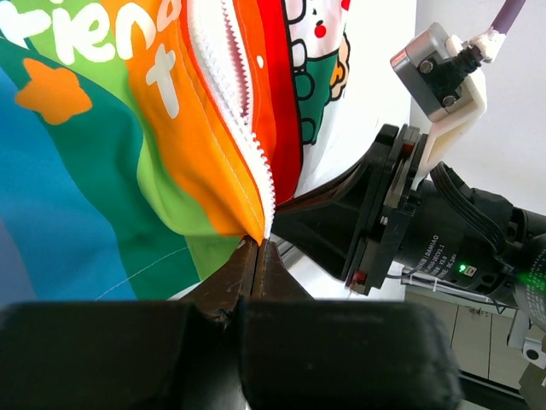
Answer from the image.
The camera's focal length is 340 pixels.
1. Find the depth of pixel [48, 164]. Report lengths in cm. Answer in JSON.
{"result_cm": 12.8}
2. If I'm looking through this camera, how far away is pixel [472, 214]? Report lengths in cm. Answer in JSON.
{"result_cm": 18.7}
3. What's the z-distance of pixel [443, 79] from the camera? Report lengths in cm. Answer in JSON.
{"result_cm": 15.6}
